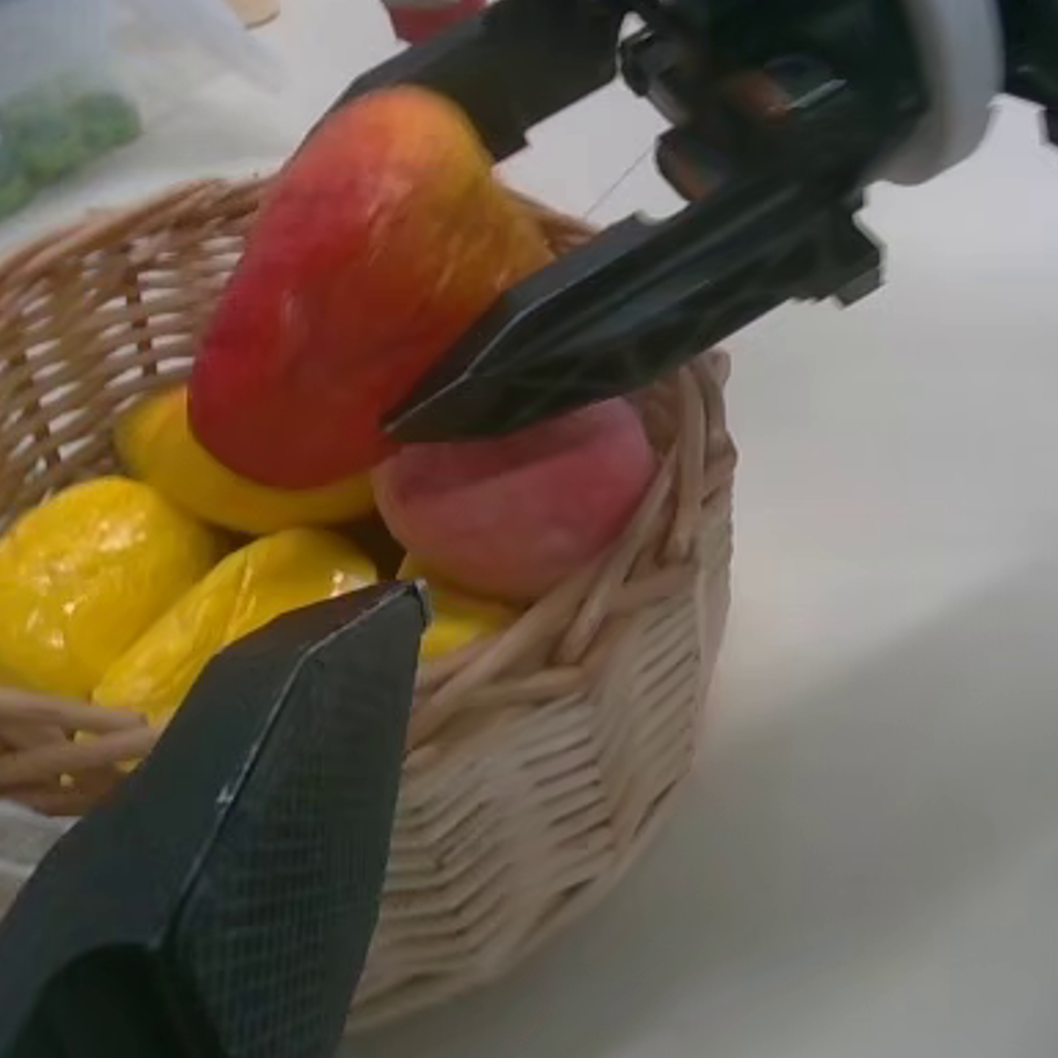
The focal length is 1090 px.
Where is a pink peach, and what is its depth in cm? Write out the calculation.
Location: (534, 490)
Endpoints: (399, 539), (651, 484)
Apparent size = √((651 − 399)² + (539 − 484)²) = 258 px
Physical size ≈ 5.1 cm
Distance from the camera = focal length × physical size ÷ apparent size = 1090 × 5.1 ÷ 258 = 21.5 cm
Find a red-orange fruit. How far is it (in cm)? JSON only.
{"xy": [355, 289], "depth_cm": 16.6}
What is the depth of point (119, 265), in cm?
29.0
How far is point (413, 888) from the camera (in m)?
0.21
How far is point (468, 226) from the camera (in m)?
0.17
